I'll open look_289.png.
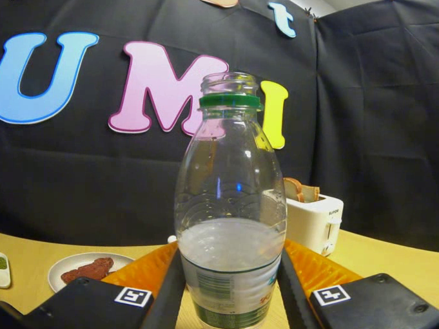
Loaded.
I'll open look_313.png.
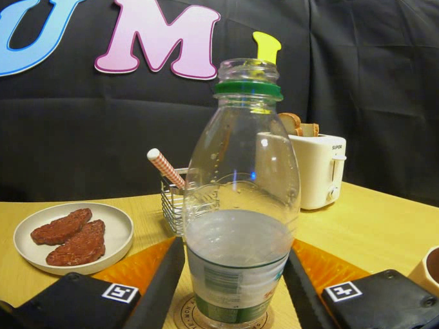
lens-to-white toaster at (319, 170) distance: 369 mm
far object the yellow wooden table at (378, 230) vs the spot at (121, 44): the spot at (121, 44)
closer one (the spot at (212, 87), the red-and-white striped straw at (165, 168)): the red-and-white striped straw at (165, 168)
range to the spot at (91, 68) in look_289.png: 409 mm
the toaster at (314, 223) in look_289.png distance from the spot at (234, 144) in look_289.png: 374 mm
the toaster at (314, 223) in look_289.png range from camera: 384 mm
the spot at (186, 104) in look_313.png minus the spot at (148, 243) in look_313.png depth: 255 mm
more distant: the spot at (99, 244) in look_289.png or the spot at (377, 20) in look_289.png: the spot at (377, 20) in look_289.png
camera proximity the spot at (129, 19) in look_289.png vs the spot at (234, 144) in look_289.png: the spot at (234, 144) in look_289.png
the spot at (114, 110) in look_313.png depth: 429 mm
